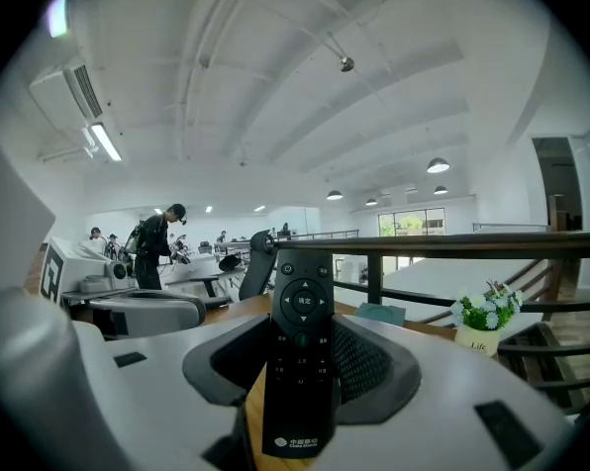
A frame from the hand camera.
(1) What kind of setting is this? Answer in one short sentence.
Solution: It is a large, bright indoor room with a white ceiling and hanging lamps.
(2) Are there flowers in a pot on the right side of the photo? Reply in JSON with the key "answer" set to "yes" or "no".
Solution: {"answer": "yes"}
(3) i need the depth for the black remote control located at 302,355
I need it in m.
Solution: 0.09 m
(4) How far is point 193,180 from me, looking through this camera in m?
Solution: 3.81 m
(5) Along the viewing direction, how far away is point 339,147 in m?
Solution: 3.83 m
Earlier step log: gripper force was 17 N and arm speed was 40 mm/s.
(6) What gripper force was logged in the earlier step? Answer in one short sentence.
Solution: The logged gripper force was 17 N.
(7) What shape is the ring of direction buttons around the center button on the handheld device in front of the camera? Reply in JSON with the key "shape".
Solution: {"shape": "circle"}
